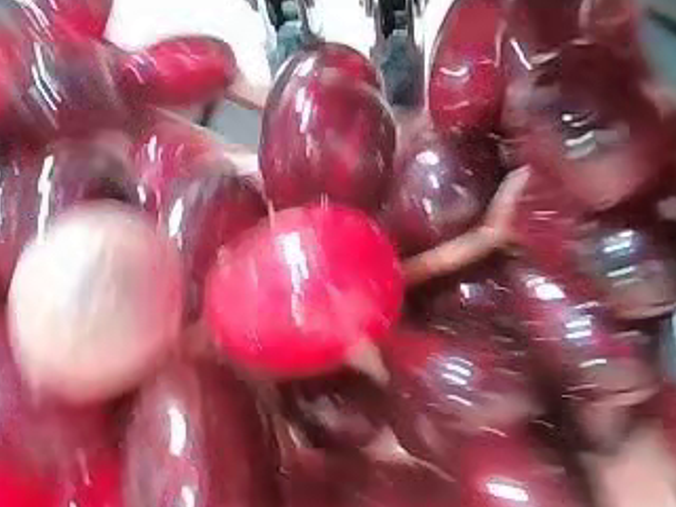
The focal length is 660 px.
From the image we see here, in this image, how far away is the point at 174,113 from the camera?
16.2 centimetres

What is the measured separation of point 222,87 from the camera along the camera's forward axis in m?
0.168

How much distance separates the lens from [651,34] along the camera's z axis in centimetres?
6.6

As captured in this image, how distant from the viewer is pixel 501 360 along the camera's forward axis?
0.108 meters
